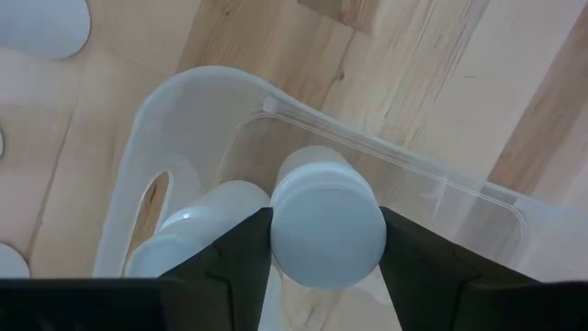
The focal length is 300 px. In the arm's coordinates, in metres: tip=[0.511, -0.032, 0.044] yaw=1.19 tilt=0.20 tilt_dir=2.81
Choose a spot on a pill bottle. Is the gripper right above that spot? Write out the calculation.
Pill bottle: at (327, 225)
Going straight down, the gripper lands at: (322, 219)
Error right in the picture ≈ -0.001 m
Error up in the picture ≈ 0.004 m
Picture right, in the arm's axes = (cos(yaw), sin(yaw)) = (cos(1.19), sin(1.19)) = (0.372, 0.928)
Picture up, in the arm's axes = (-sin(yaw), cos(yaw)) = (-0.928, 0.372)
Move = error right * picture right + error up * picture up = -0.001 * (0.372, 0.928) + 0.004 * (-0.928, 0.372) = (-0.004, 0.001) m
New position = tip + move = (0.511, -0.032) + (-0.004, 0.001) = (0.507, -0.031) m
Distance to move = sqrt((-0.004)^2 + 0.001^2) = 0.004 m
Lined up (within 0.02 m)? 0.004 < 0.02, so yes
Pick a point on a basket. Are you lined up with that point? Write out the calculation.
Basket: at (184, 119)
Going straight down, the gripper lands at: (322, 219)
Error right in the picture ≈ -0.069 m
Error up in the picture ≈ 0.036 m
Picture right, in the arm's axes = (cos(yaw), sin(yaw)) = (cos(1.19), sin(1.19)) = (0.372, 0.928)
Picture up, in the arm's axes = (-sin(yaw), cos(yaw)) = (-0.928, 0.372)
Move = error right * picture right + error up * picture up = -0.069 * (0.372, 0.928) + 0.036 * (-0.928, 0.372) = (-0.059, -0.051) m
New position = tip + move = (0.511, -0.032) + (-0.059, -0.051) = (0.452, -0.083) m
Distance to move = sqrt((-0.059)^2 + (-0.051)^2) = 0.078 m
Lined up (within 0.02 m)? 0.078 >= 0.02, so no
